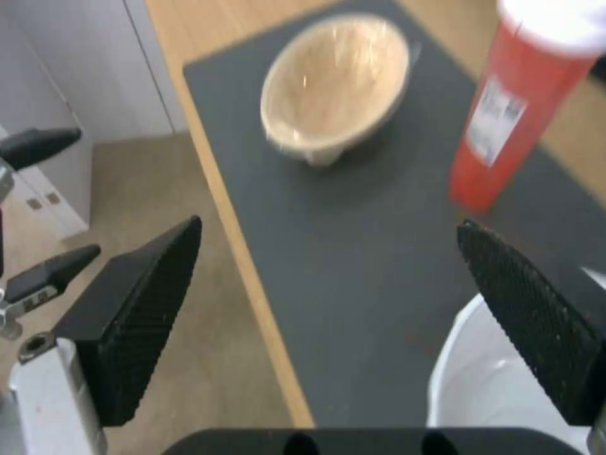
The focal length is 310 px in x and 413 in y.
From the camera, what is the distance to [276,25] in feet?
1.795

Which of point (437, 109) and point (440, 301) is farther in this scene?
point (437, 109)

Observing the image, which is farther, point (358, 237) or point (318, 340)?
point (358, 237)

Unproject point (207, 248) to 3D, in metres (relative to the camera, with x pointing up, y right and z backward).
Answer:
(-0.072, -0.403, -1.277)

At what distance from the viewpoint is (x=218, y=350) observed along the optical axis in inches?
43.29

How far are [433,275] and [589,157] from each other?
26.6 cm

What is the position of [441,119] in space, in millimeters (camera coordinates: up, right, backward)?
(113, 196, -436)

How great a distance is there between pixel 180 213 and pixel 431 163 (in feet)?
3.896

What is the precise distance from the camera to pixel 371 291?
13.02 inches

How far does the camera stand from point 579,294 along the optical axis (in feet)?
0.246

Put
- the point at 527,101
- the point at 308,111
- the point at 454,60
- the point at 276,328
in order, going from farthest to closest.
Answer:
the point at 454,60
the point at 308,111
the point at 276,328
the point at 527,101

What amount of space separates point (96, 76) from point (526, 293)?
157.7cm

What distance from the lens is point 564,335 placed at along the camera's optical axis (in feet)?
0.239

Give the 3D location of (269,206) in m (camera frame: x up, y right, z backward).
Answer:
(0.018, -0.043, -0.383)

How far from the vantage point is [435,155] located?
1.342ft

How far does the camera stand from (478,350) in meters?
0.283

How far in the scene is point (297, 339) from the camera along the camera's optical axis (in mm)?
311

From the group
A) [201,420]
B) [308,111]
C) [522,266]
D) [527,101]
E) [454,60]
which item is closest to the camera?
[522,266]

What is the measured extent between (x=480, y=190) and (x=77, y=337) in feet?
1.223

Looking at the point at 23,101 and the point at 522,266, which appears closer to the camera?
the point at 522,266

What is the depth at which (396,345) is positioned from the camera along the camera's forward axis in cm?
30.6

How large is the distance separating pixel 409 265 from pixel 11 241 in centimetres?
168.0
